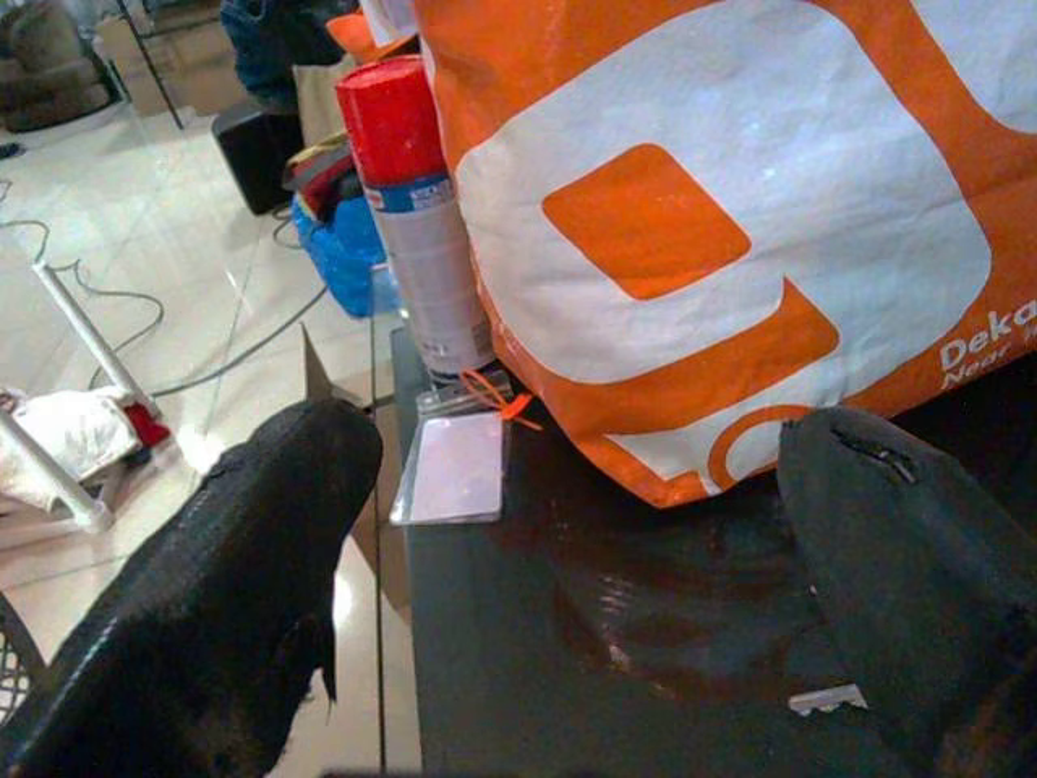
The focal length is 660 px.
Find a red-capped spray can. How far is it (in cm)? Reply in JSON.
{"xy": [386, 96], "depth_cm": 31.9}
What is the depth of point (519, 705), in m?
0.277
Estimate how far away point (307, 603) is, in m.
0.077
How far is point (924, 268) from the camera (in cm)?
26.5
